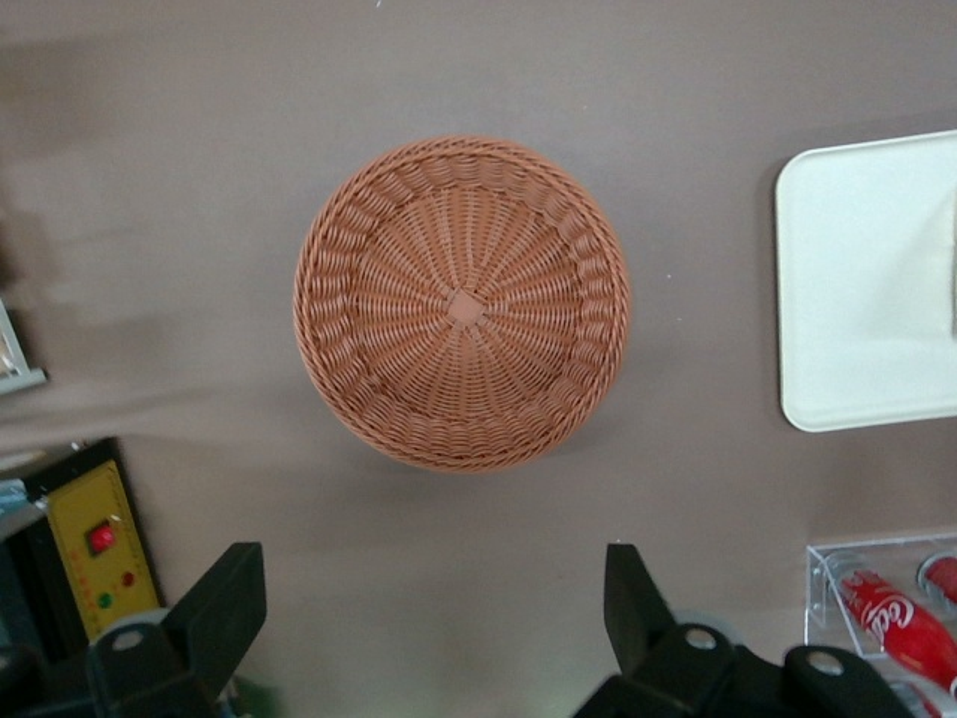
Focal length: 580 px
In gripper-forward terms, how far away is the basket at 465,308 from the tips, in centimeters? About 39.6 centimetres
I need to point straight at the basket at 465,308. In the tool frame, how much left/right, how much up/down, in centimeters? Left: 0.1 centimetres, up: 4.2 centimetres
